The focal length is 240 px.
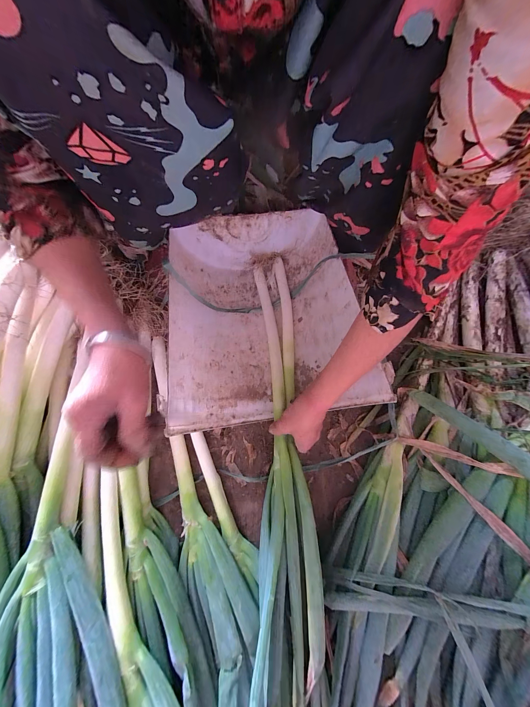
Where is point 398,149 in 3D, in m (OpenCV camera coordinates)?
(0.112, -0.170, 0.199)

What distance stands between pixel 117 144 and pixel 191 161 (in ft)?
0.187

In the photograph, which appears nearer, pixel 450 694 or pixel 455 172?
pixel 455 172

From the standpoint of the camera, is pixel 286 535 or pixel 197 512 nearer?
pixel 286 535

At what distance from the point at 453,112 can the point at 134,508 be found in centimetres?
55.1

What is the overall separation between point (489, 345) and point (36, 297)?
0.760m

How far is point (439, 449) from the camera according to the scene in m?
0.376

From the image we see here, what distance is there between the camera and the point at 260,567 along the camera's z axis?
1.261 feet

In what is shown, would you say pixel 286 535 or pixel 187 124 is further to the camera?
pixel 286 535

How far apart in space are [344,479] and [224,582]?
261 mm

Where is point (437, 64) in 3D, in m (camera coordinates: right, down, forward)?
(0.106, -0.178, 0.146)

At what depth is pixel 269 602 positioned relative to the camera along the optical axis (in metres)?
0.325

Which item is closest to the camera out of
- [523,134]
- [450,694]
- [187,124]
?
[523,134]

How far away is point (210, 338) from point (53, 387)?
26.9 centimetres

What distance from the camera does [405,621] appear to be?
1.105 ft

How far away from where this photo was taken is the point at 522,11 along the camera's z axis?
0.338 ft

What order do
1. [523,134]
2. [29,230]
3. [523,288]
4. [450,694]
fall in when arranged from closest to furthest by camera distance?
[523,134], [29,230], [450,694], [523,288]

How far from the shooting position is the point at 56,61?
128 millimetres

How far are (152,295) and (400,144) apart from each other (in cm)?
43.0

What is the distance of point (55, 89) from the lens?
140 millimetres

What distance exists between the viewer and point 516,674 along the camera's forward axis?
292 mm

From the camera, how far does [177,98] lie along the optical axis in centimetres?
15.6

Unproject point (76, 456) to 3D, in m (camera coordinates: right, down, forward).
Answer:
(-0.294, 0.162, 0.371)
